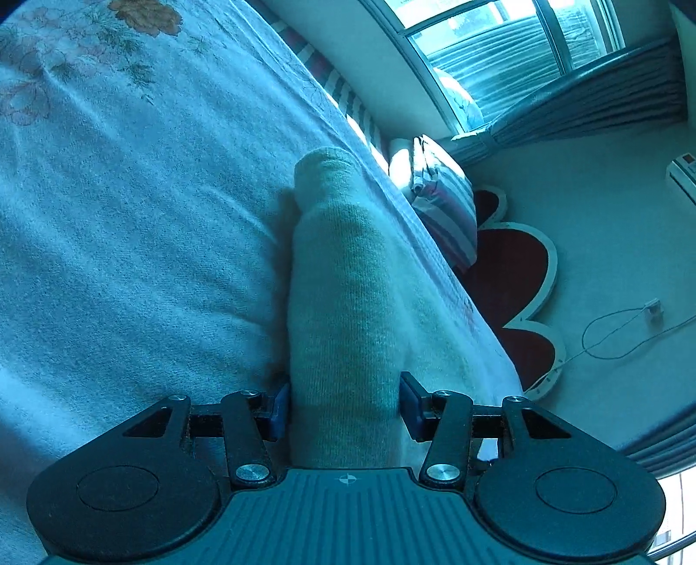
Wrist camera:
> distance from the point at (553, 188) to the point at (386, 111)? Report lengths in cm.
112.6cm
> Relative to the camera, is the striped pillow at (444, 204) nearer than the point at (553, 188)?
Yep
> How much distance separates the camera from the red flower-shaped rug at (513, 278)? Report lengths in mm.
1516mm
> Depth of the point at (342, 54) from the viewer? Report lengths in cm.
134.3cm
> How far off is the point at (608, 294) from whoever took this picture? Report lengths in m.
1.205m
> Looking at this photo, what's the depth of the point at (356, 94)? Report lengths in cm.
154.2cm
